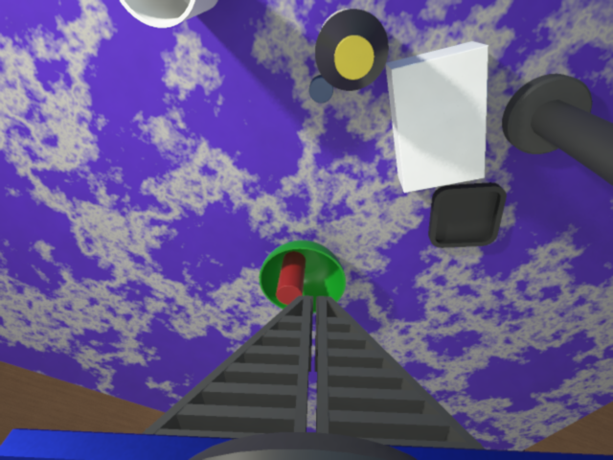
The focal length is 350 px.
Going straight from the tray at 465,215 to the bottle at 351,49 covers 32.4 cm.
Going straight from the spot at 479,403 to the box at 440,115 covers 65.4 cm.
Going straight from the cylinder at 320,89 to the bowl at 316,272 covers 28.6 cm.
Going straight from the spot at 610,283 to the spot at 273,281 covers 53.5 cm.
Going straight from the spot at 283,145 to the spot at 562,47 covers 33.4 cm.
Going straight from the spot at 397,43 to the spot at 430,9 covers 4.5 cm.
